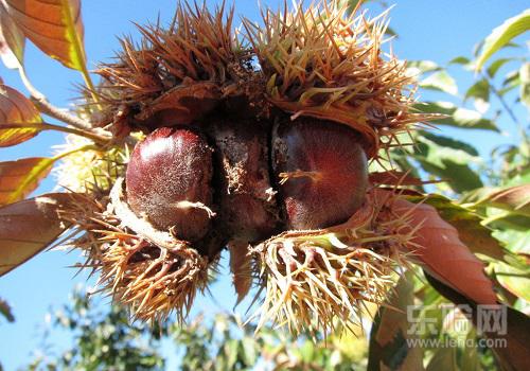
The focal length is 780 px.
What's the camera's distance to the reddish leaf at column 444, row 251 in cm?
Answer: 20.3 centimetres
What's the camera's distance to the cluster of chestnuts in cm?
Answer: 18.6 centimetres
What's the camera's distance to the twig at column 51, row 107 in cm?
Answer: 22.1 centimetres
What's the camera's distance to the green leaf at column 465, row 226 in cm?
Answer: 22.4 centimetres
